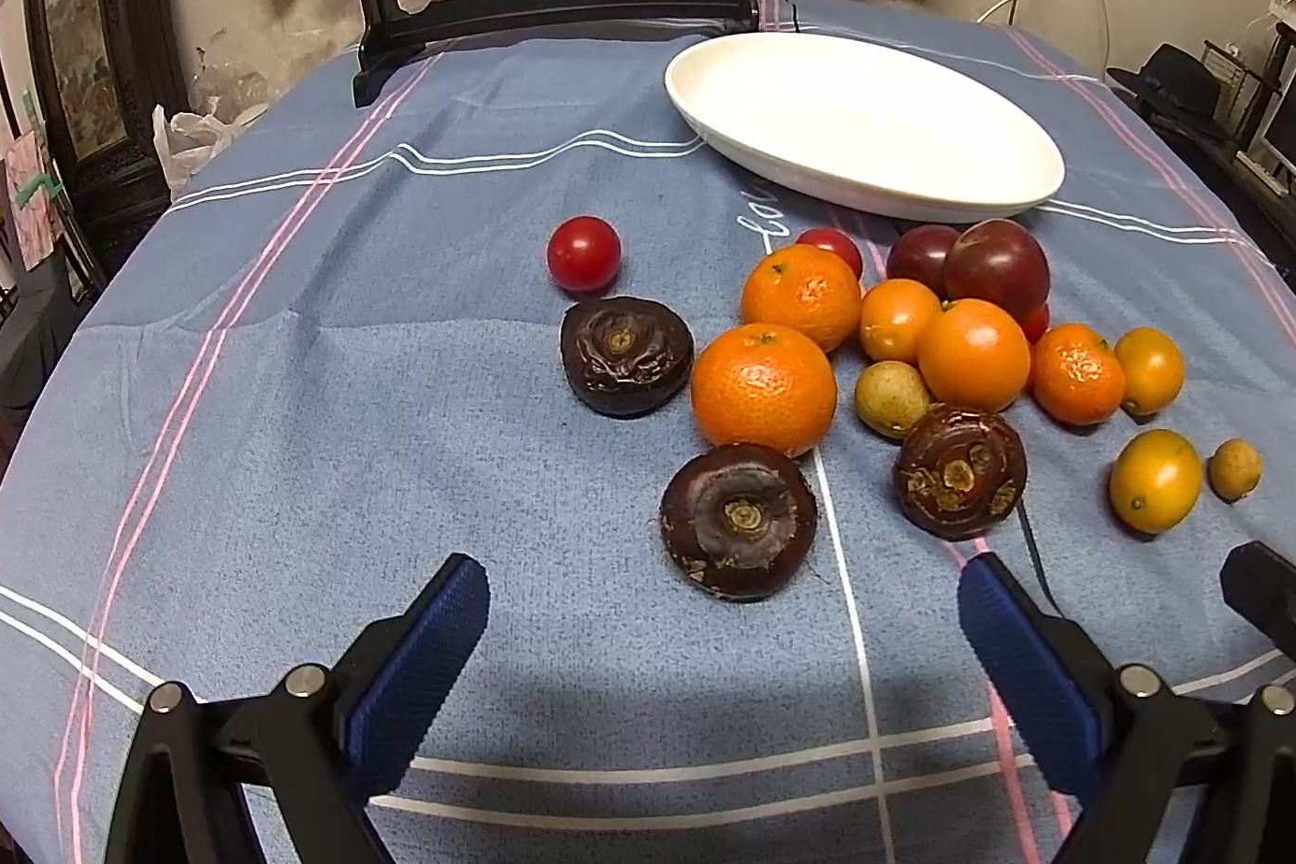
**Question:** If the photo were mistakenly rotated 180 degrees and then flipped top-to-bottom, which side of centre would the white oval plate at (862, 122) be on, right or left?
**Answer:** left

**Question:** Which direction, as seen by the camera, would carry the large mandarin at (764, 389) away from the dark plum rather than toward it: right or left?
**Answer:** left

**Question:** Which way would a fan aimed from the dark plum at the single cherry tomato at (583, 253) push the air, right or left as seen by the camera?
**Answer:** left

**Question:** Would you need to add to the white oval plate at (862, 122)'s x-coordinate to reach the centre's x?
**Answer:** no

